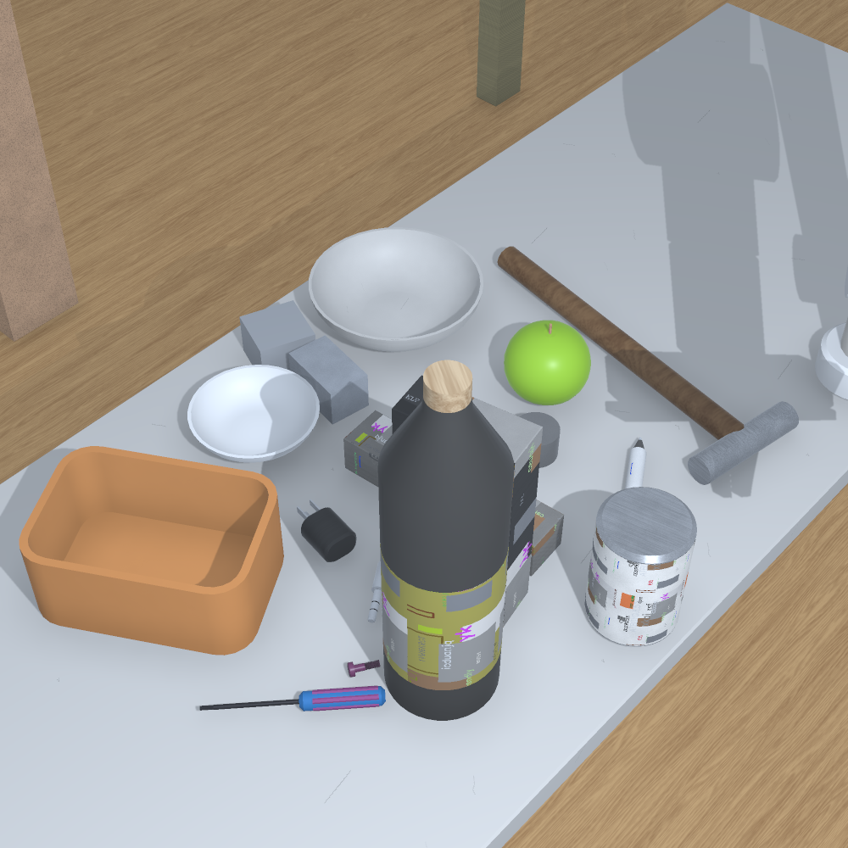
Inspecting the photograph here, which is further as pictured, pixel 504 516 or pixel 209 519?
pixel 209 519

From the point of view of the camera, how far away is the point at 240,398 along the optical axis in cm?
127.5

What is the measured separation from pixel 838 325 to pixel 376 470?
1.496 ft

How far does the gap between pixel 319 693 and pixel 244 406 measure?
321mm

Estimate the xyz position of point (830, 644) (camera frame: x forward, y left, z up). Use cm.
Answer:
(215.5, -61.8, -33.4)

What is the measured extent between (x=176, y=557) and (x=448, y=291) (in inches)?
15.52

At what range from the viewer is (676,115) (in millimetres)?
1604

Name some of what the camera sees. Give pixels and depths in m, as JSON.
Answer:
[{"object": "bowl", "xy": [253, 413], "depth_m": 1.267}, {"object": "can", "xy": [639, 566], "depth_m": 1.023}]

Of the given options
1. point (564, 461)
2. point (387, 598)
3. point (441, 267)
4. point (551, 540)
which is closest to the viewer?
point (387, 598)

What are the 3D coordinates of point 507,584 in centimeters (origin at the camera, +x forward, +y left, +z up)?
(107.2, -6.3, -12.2)

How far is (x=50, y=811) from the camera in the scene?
99.8 cm

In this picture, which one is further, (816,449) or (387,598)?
(816,449)

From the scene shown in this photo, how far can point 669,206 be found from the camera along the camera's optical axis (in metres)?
1.487

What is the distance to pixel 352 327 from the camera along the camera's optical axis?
1.345m

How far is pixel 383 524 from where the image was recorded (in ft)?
3.054

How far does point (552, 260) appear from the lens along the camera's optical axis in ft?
4.672

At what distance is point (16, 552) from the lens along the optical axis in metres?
1.161

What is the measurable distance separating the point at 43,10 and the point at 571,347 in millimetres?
2626
